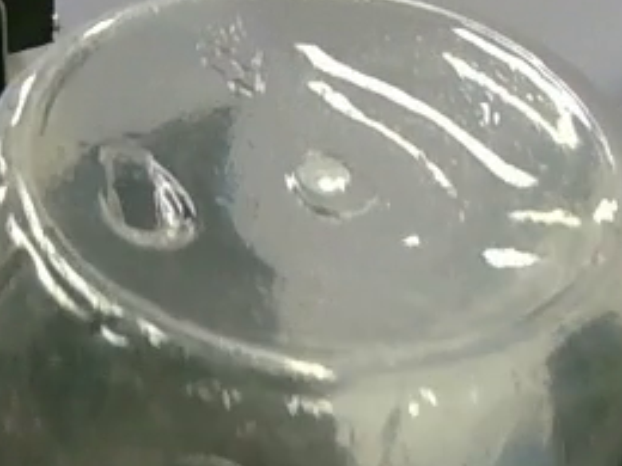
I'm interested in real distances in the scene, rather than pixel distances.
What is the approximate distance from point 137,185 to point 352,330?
28mm

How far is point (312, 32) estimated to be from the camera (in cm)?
12.5

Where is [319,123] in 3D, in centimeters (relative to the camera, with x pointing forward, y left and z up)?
(11.7, -0.1, 1.2)

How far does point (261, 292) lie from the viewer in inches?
4.00

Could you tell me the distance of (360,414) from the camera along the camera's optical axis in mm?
97

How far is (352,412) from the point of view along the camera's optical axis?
0.097m

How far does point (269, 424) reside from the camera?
98 millimetres

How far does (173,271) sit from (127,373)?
0.011m

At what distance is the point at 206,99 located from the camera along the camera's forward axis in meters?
0.118

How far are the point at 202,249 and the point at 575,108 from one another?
4.7 centimetres

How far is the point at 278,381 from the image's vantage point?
0.096 metres

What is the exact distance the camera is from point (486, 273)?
0.105 meters

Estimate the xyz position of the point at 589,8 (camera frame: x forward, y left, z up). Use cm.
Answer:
(88.1, -23.6, 19.1)

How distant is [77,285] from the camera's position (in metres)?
0.100

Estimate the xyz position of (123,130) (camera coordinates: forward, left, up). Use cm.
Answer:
(11.3, 2.1, 1.1)
